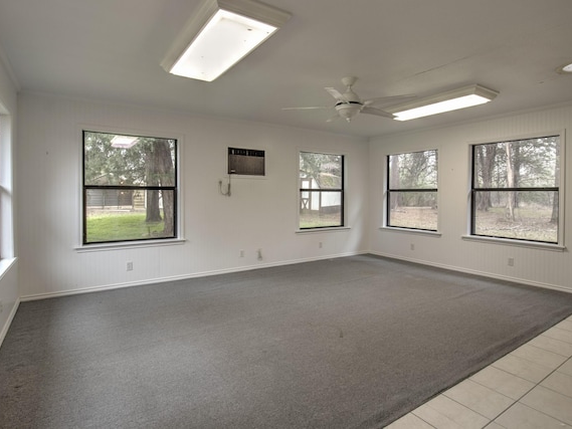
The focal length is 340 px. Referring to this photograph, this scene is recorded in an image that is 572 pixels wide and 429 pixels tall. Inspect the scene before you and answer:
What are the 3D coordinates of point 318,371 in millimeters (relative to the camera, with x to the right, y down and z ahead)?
(234, 1140, 2501)

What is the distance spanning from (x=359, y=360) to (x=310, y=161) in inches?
174

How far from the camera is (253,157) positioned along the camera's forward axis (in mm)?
5708

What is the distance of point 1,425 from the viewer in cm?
191

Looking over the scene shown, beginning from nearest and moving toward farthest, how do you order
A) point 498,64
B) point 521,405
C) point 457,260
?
point 521,405
point 498,64
point 457,260

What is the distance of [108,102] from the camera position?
4.48 m

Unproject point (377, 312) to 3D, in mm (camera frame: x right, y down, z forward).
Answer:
(985, 1061, 3707)

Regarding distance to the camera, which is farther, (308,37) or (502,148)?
(502,148)

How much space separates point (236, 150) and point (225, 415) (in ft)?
13.7

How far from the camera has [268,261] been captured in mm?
5989

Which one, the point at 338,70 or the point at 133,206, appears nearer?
the point at 338,70

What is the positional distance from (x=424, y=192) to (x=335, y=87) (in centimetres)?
332

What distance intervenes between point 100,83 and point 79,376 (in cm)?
298

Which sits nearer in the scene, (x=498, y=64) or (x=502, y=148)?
(x=498, y=64)

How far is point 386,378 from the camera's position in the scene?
2.41m

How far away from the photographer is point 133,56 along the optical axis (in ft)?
10.1

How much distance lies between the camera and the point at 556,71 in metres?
3.33

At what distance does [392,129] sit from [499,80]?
2.61 metres

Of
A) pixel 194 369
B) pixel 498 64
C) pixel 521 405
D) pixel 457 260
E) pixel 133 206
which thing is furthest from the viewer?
pixel 457 260

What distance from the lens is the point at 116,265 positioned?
15.1 feet

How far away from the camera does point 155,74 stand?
3504 millimetres

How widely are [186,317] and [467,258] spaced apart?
14.7 ft

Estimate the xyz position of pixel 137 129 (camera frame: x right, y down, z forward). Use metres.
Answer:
(-2.03, -1.16, 4.69)
